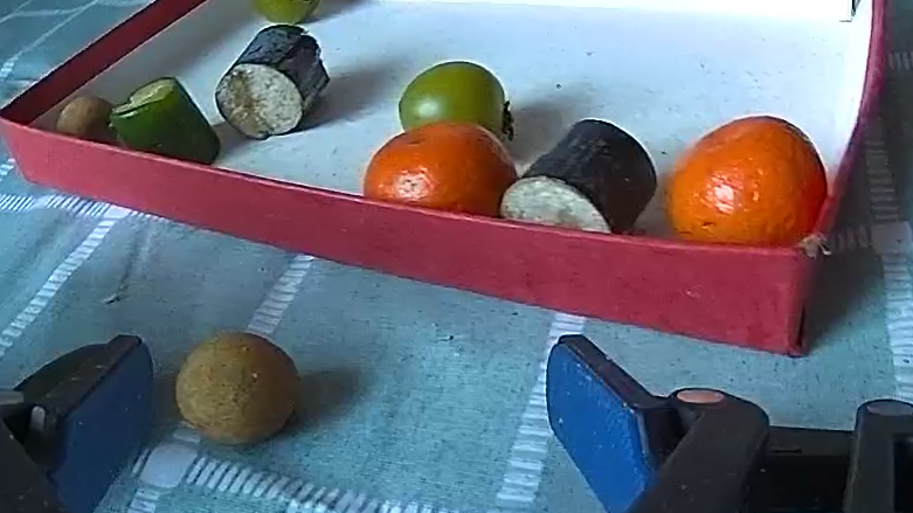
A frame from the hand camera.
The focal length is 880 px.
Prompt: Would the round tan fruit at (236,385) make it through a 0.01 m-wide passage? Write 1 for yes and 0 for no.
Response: 0

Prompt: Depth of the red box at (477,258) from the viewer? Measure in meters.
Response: 0.232 m.

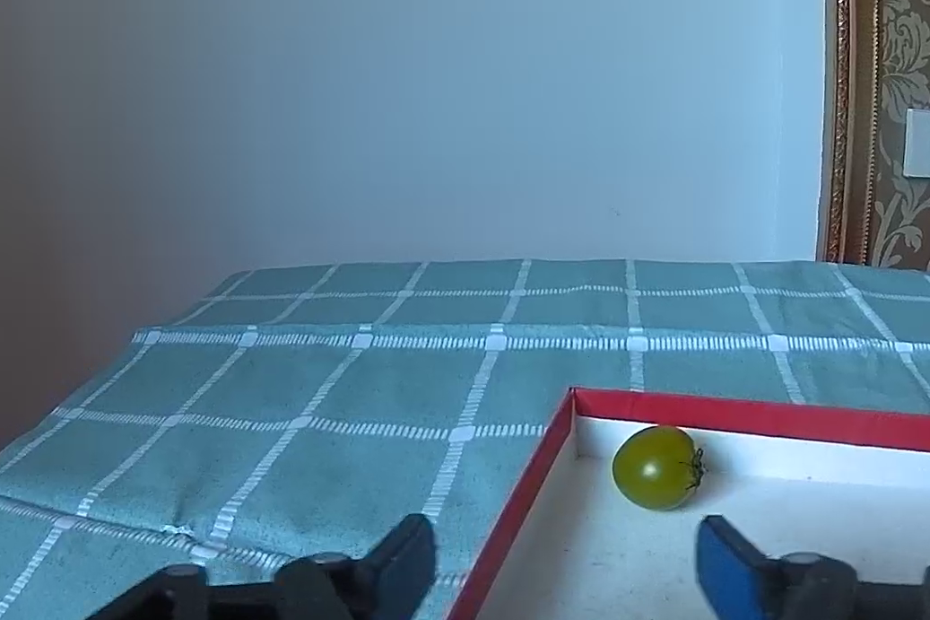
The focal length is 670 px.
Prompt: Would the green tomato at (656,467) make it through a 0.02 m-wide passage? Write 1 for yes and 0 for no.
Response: 0

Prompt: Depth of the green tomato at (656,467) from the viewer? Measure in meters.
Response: 0.257 m.

